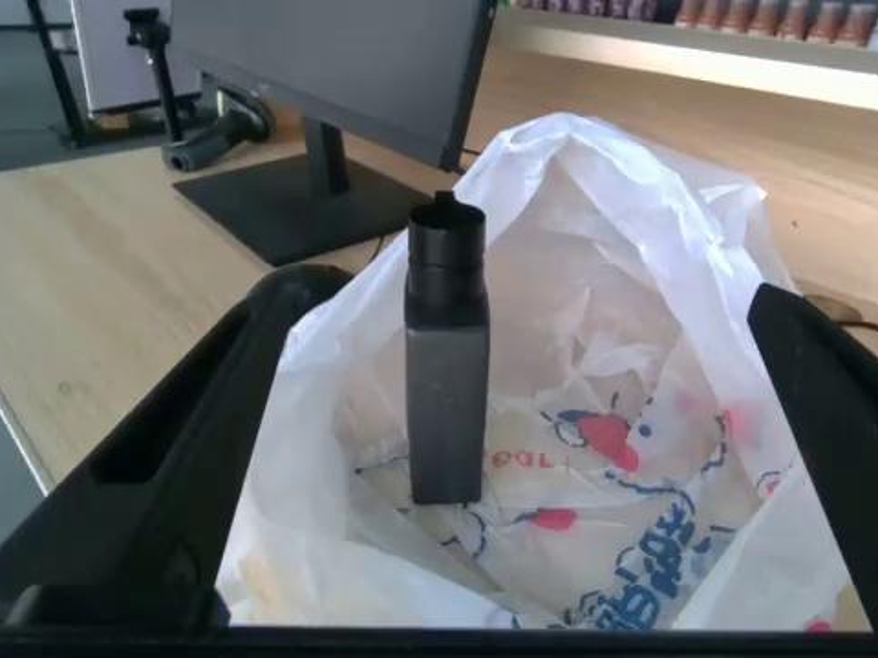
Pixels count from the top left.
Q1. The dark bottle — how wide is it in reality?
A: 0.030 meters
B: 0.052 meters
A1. A

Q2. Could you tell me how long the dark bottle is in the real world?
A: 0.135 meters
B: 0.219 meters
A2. A

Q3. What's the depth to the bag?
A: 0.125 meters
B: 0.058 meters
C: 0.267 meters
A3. C

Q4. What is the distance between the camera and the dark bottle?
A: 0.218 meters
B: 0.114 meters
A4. A

